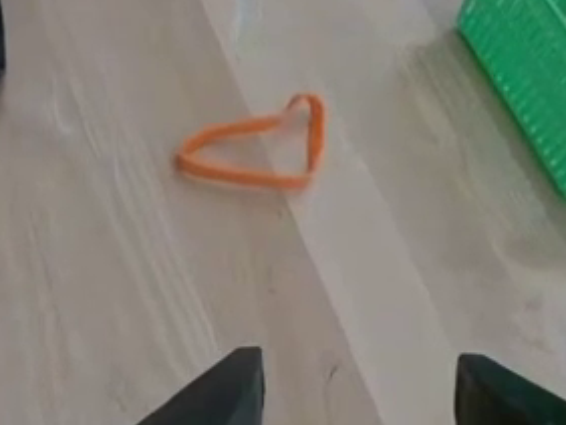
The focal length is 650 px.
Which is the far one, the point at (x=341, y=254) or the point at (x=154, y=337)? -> Of the point at (x=341, y=254) and the point at (x=154, y=337), the one sitting further away is the point at (x=341, y=254).
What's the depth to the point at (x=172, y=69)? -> The distance from the camera to the point at (x=172, y=69) is 0.272 m.
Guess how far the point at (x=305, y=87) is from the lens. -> From the lens, the point at (x=305, y=87) is about 0.299 m away.
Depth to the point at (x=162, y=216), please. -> The photo places the point at (x=162, y=216) at a depth of 0.231 m.
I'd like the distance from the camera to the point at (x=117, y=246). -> The camera is separated from the point at (x=117, y=246) by 0.218 m.
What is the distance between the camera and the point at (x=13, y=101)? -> From the viewpoint of this photo, the point at (x=13, y=101) is 0.233 m away.
